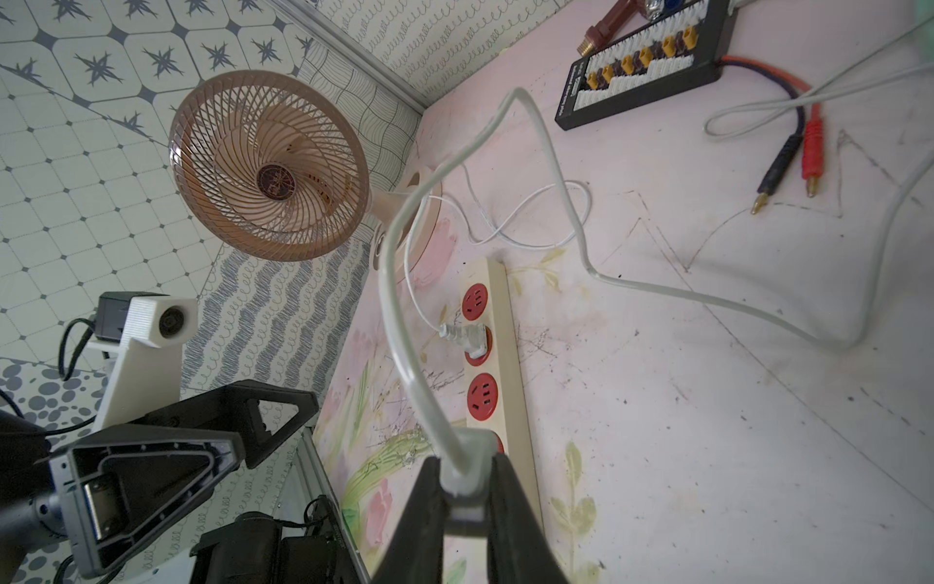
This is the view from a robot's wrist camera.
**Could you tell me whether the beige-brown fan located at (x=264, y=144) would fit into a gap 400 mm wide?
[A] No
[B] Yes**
B

